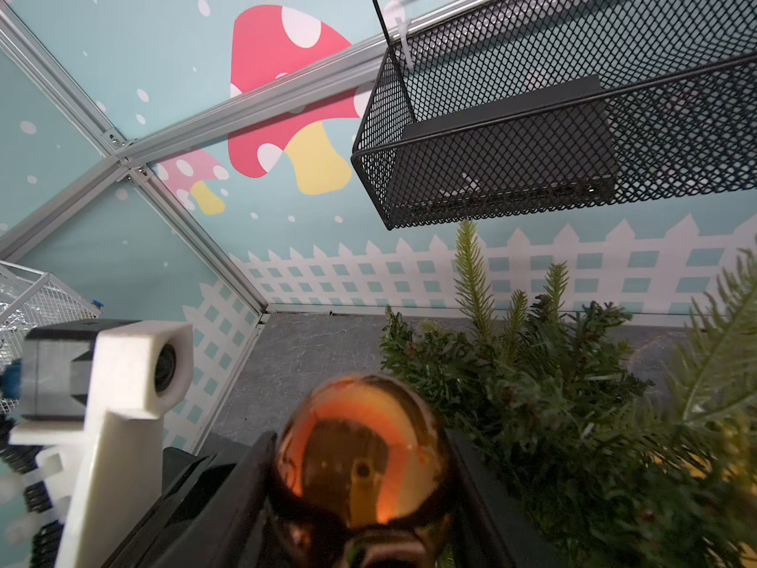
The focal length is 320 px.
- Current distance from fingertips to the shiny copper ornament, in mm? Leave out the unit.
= 28
